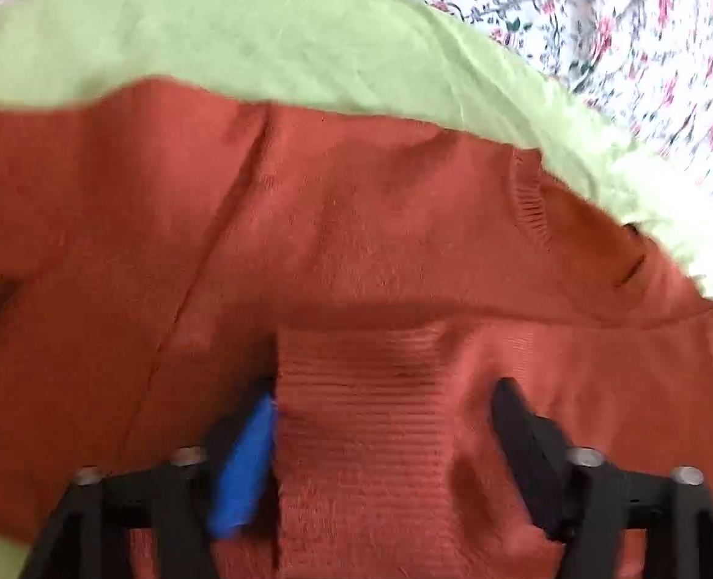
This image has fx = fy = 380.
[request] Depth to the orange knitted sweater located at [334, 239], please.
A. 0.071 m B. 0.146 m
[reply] B
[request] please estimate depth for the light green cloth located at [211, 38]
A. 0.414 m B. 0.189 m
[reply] B
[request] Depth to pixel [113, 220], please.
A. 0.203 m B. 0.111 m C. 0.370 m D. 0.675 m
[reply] B
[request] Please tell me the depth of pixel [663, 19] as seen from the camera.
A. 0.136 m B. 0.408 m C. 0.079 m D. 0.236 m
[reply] D
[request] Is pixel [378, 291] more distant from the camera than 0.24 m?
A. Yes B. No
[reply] B
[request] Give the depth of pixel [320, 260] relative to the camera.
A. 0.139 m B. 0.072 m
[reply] A
